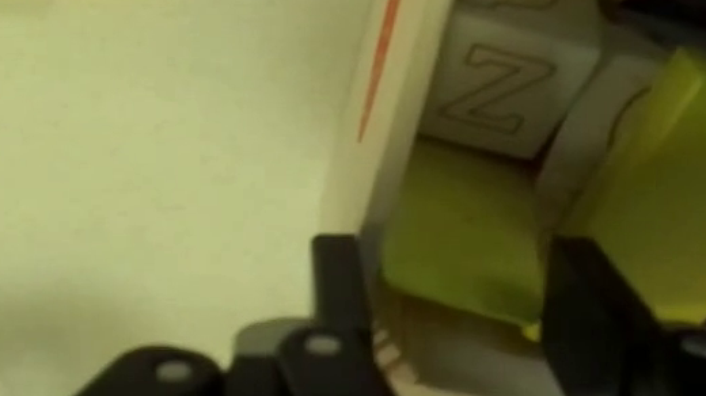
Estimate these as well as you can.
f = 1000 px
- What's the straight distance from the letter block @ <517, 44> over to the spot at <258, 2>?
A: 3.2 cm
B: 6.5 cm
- B: 6.5 cm
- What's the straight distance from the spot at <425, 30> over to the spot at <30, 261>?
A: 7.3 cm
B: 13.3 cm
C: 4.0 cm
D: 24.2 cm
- B: 13.3 cm
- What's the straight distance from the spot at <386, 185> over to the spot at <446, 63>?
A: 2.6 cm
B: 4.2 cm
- A: 2.6 cm
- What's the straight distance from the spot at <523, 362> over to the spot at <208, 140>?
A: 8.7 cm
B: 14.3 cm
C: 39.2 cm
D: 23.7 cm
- A: 8.7 cm
